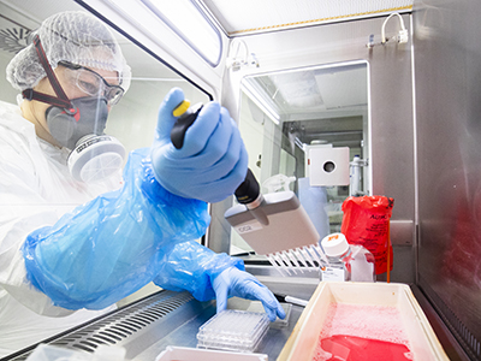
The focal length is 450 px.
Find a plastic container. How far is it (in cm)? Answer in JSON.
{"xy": [233, 331], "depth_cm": 66.6}
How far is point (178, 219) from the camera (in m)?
0.637
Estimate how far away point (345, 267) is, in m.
0.986
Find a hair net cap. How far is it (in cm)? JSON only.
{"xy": [71, 48], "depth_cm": 78.0}
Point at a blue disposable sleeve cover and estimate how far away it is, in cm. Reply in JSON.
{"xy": [112, 240], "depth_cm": 62.9}
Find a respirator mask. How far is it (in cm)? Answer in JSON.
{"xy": [82, 120], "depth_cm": 78.5}
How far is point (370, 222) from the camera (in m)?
1.086
